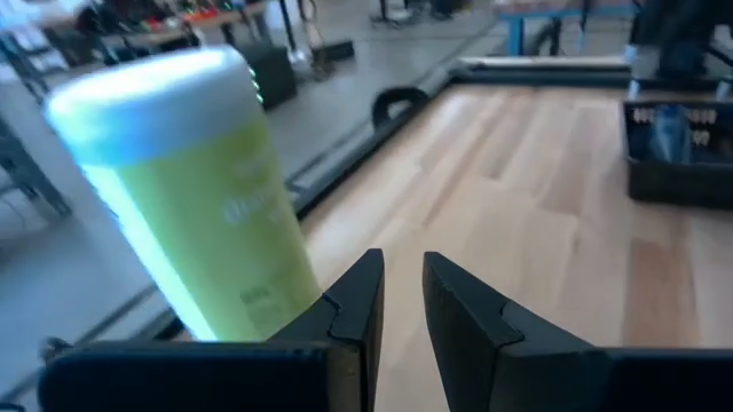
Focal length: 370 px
Are the camera and the tall canister @ (201, 195) separated by more than 10cm? Yes or no? Answer: yes
What's the length of the vector from the tall canister @ (201, 195) to pixel (253, 334)? I need it in cm. Answer: around 11.5cm
Checking: how far is pixel (293, 240) from my camera right now? I need it in cm. Answer: around 26.1cm
Along the viewing direction, how far away is pixel (364, 118)? I need it in cm. Answer: around 298.3cm
Tell me whether pixel (566, 117) is closer to the camera than pixel (73, 306). Yes or no? Answer: yes
Would you say pixel (709, 337) or pixel (126, 140) is farther from the camera? Answer: pixel (709, 337)
For this image, determine the depth of pixel (253, 334). I need it in cm. Answer: around 26.0cm
